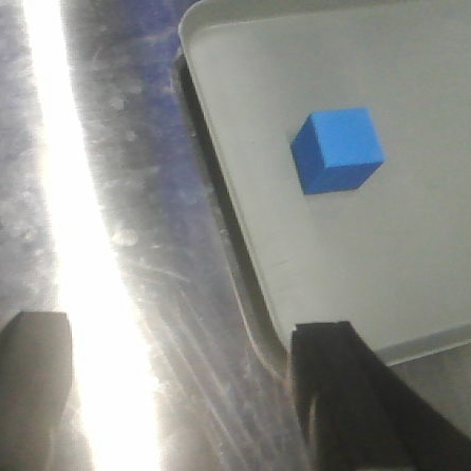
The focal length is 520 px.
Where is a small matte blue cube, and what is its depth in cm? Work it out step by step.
Location: (338, 153)
Edge pixels: (296, 161), (377, 138)
Apparent span = sqrt((377 - 296)**2 + (161 - 138)**2) = 84 px
Real span ~ 4.7 cm
Distance from the camera = focal length * real span / apparent span = 520 * 4.7 / 84 = 29.1 cm
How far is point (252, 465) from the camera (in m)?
0.26
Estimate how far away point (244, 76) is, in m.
0.34
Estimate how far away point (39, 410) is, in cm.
10.2
